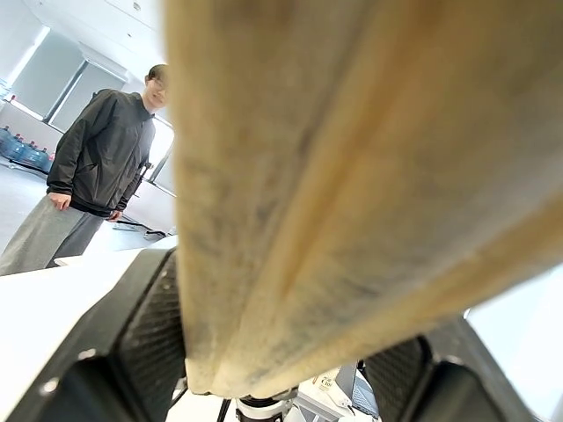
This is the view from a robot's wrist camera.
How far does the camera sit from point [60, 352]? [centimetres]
7.0cm

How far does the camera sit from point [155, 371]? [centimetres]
8.4cm

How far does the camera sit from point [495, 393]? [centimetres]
6.8cm

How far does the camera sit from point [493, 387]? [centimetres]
6.9cm

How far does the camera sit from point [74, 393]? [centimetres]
6.7cm

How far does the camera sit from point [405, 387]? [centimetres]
8.2cm

